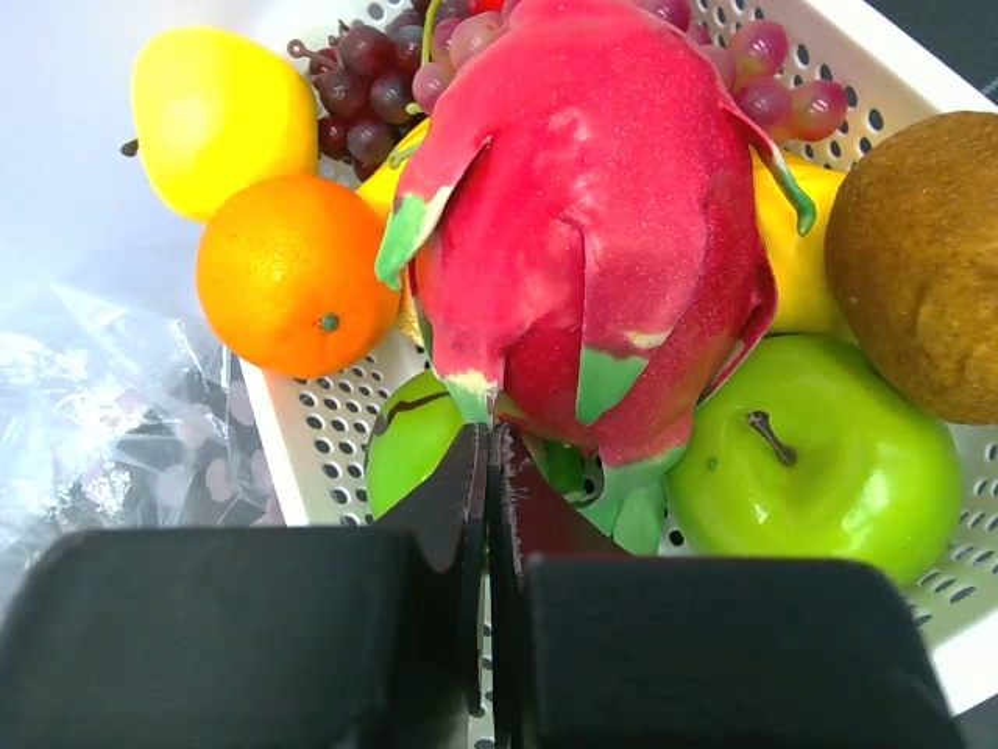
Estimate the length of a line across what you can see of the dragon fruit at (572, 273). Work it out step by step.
Physical size ≈ 9.4 cm
Endpoints: (499, 417), (690, 43)
Size in the image = √((690 - 499)² + (417 - 43)²) = 420 px
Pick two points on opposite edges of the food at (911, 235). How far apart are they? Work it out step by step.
Physical size ≈ 6.0 cm
Endpoints: (911, 127), (911, 398)
Size in the image = 398 - 127 = 271 px
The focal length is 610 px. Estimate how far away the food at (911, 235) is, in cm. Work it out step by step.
Depth = focal length × physical size / size in the image = 610 × 6.0 / 271 = 13.5 cm
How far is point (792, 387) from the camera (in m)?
0.162
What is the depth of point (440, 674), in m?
0.057
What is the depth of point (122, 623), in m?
0.031
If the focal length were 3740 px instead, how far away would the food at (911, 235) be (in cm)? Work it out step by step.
Depth = focal length × physical size / size in the image = 3740 × 6.0 / 271 = 82.8 cm
